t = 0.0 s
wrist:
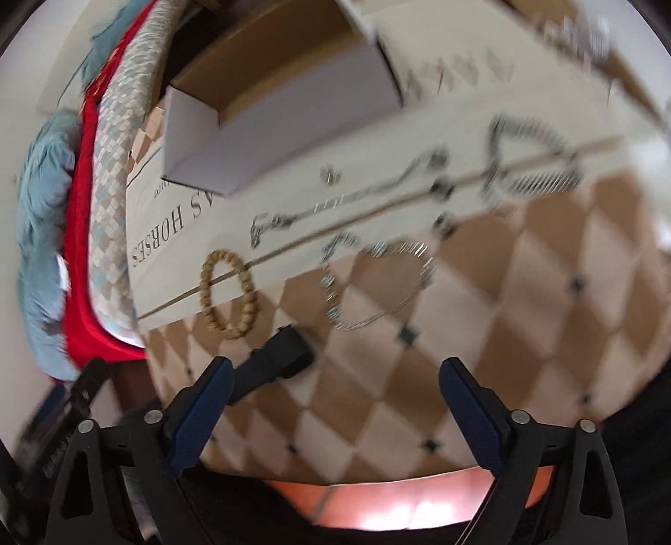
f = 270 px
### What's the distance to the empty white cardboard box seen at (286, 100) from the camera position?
0.138 m

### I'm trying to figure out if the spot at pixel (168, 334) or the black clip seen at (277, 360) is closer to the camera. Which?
the black clip seen at (277, 360)

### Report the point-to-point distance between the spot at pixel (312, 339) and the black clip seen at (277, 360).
0.036 m

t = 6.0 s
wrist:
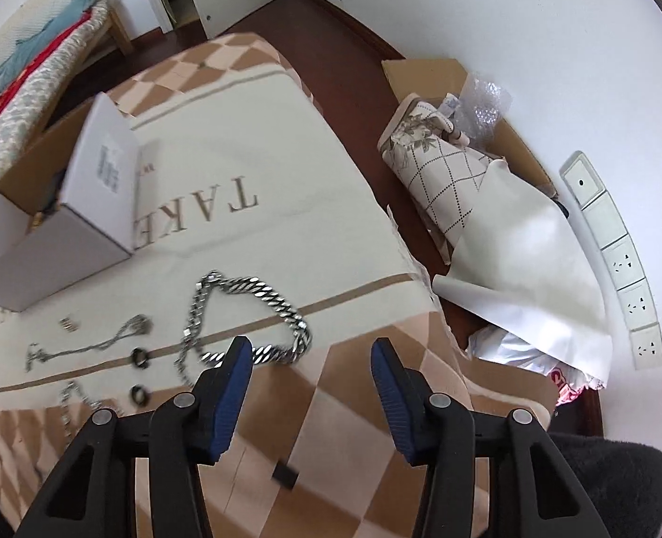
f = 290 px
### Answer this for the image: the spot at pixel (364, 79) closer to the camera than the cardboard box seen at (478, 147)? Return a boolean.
false

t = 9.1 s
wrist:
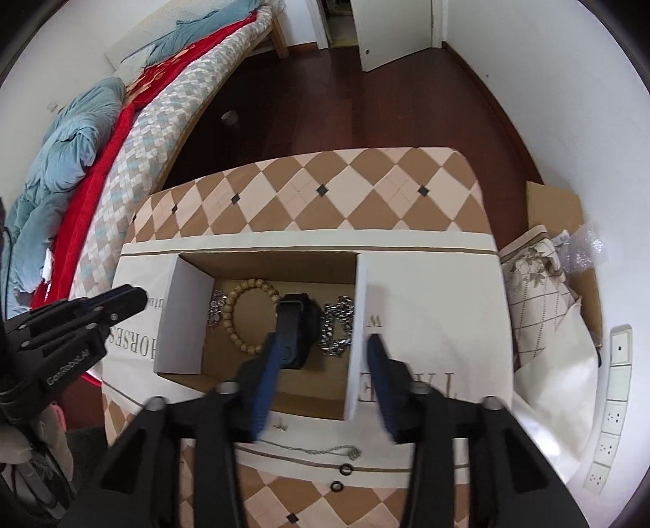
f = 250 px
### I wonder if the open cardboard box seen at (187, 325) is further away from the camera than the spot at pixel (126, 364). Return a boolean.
false

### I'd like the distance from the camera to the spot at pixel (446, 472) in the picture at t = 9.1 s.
0.039 m

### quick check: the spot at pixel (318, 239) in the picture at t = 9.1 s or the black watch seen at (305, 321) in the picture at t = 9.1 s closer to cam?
the black watch seen at (305, 321) in the picture at t = 9.1 s

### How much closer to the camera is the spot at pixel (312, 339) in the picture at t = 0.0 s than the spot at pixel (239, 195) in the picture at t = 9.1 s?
0.122 m

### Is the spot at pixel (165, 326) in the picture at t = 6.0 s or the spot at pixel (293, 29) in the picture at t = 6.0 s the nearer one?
the spot at pixel (165, 326) in the picture at t = 6.0 s

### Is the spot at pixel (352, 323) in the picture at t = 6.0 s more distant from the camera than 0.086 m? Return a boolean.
true

